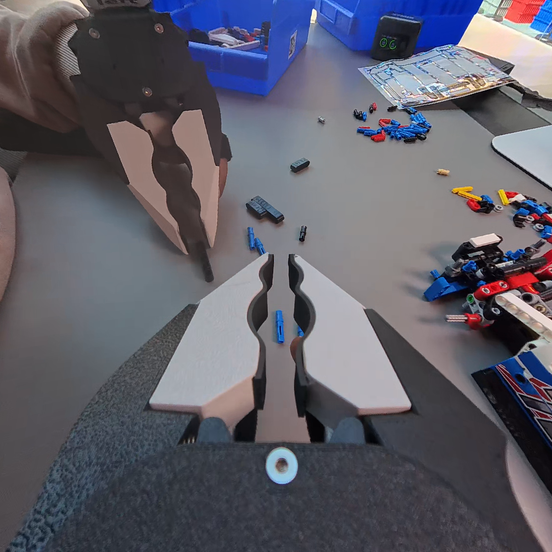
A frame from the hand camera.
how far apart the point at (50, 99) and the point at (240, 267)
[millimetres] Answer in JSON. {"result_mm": 256}
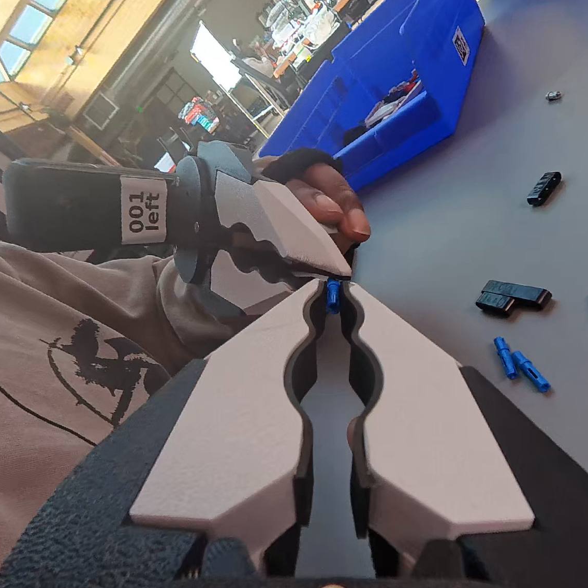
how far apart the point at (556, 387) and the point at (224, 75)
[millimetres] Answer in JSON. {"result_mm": 4956}
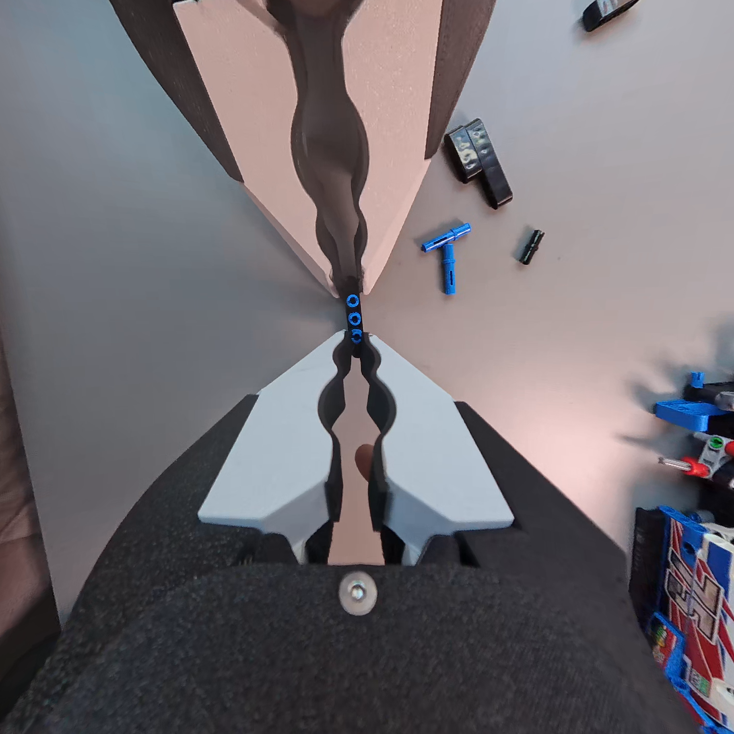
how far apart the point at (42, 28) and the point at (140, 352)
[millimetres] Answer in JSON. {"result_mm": 140}
